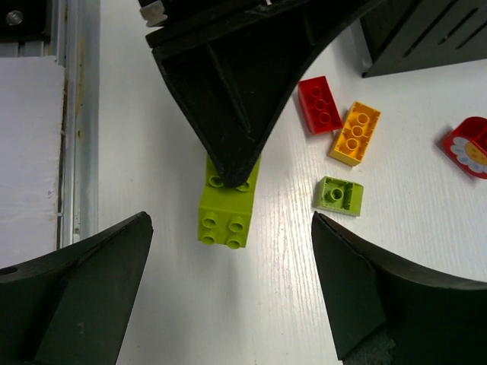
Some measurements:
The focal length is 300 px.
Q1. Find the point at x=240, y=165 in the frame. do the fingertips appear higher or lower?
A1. lower

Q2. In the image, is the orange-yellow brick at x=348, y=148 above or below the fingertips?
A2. above

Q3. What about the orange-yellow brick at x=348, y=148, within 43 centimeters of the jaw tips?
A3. yes

